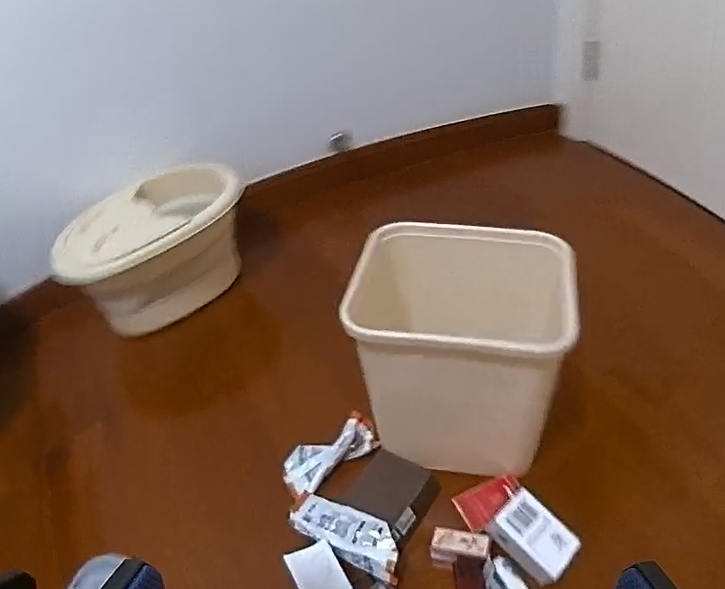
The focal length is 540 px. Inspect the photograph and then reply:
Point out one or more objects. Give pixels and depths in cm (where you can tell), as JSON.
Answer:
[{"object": "cream bin", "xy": [461, 348]}, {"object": "wooden floor", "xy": [702, 427], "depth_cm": 65.0}]

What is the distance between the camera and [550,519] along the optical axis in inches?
21.27

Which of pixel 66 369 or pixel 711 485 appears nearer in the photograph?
pixel 711 485

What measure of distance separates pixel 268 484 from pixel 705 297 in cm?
83.0

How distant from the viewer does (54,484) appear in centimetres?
66.0

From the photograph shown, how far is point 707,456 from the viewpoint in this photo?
0.615m

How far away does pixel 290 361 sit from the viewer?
2.640 ft

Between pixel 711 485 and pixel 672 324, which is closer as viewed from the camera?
pixel 711 485

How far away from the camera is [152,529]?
0.600 metres

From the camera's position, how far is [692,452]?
622 millimetres

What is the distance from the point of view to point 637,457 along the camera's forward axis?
627 millimetres

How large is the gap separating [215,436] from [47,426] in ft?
1.010

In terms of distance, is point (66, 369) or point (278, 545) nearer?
point (278, 545)

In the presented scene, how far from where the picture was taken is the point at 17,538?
0.592 metres

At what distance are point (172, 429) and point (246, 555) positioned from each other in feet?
0.775

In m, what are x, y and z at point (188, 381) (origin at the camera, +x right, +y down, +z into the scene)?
(-0.268, 0.126, 0.792)

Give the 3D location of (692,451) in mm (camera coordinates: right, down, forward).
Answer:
(459, 197, 624)

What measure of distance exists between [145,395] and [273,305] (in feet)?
0.855
